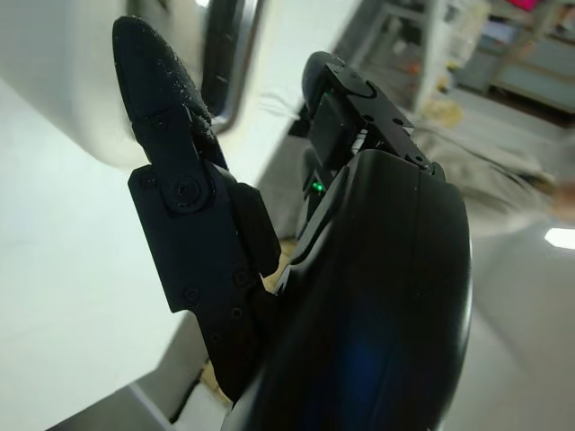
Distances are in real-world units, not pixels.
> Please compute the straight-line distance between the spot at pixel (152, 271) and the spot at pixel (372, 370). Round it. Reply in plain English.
Between the spot at pixel (152, 271) and the spot at pixel (372, 370), the distance is 54 cm.
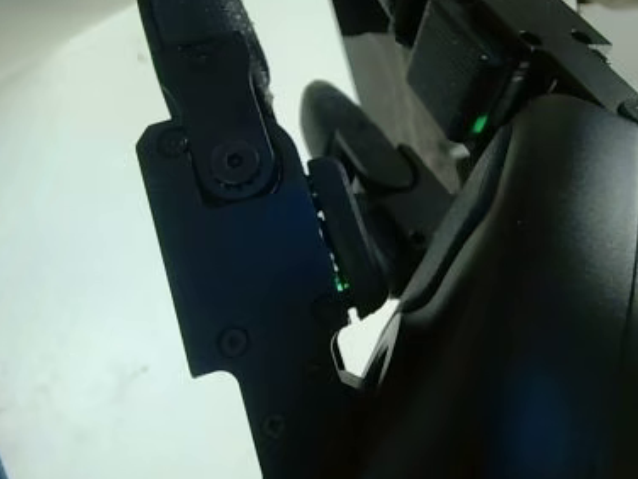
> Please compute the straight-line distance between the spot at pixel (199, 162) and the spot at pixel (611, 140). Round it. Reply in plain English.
Between the spot at pixel (199, 162) and the spot at pixel (611, 140), the distance is 6 cm.
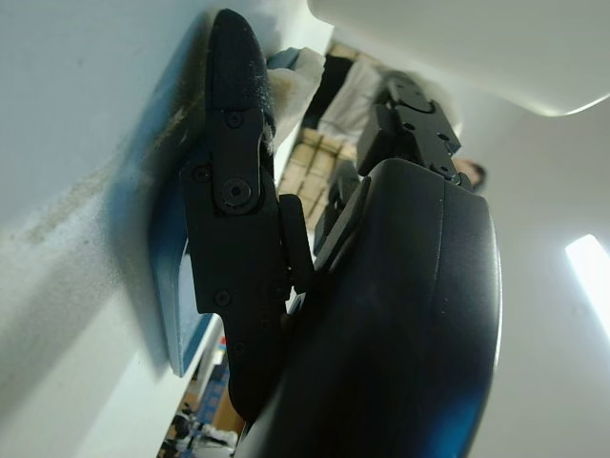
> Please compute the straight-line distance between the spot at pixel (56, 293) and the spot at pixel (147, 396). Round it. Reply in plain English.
Between the spot at pixel (56, 293) and the spot at pixel (147, 396), the distance is 17 cm.
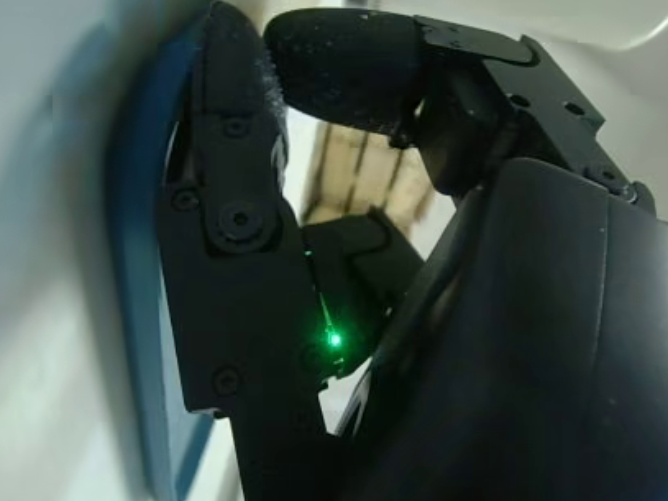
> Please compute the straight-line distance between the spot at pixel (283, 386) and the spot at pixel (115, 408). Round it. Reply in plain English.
Between the spot at pixel (283, 386) and the spot at pixel (115, 408), the distance is 11 cm.
